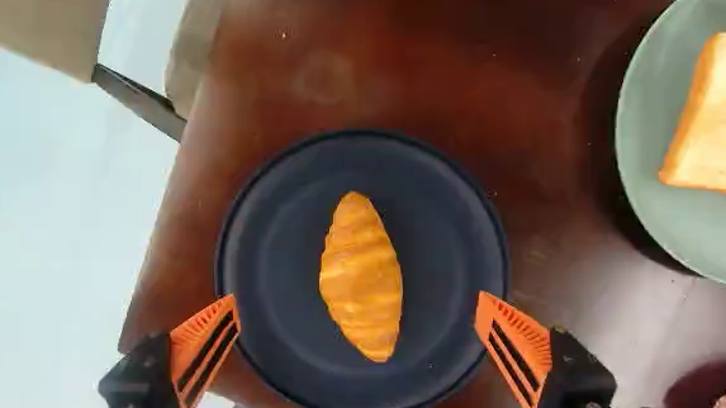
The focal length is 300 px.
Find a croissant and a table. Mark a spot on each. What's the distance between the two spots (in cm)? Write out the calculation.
Croissant: at (360, 279), depth ≈ 23.1 cm
Table: at (383, 28), depth ≈ 25.9 cm
Offset in the image plane ≈ 21.3 cm
Depth offset = 25.9 - 23.1 = 2.8 cm
Distance = √(offset in the image plane² + depth offset²) = √(21.3² + 2.8²) = 21.5 cm
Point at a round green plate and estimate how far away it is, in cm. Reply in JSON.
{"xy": [649, 153], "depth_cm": 24.0}
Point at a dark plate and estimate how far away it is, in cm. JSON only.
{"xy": [427, 374], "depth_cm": 27.1}
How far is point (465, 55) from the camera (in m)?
0.26
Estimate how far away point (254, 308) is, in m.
0.28
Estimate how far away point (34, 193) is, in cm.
110.9
